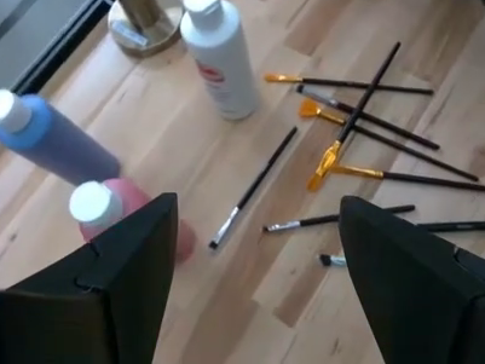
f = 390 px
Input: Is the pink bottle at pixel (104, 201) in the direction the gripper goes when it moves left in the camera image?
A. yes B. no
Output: A.
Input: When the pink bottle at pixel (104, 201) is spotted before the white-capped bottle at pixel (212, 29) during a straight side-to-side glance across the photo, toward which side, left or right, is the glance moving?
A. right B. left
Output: A.
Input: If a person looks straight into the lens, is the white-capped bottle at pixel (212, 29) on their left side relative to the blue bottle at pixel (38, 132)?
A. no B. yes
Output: B.
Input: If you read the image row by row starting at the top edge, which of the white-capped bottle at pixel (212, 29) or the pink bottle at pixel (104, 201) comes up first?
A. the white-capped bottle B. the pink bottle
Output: A.
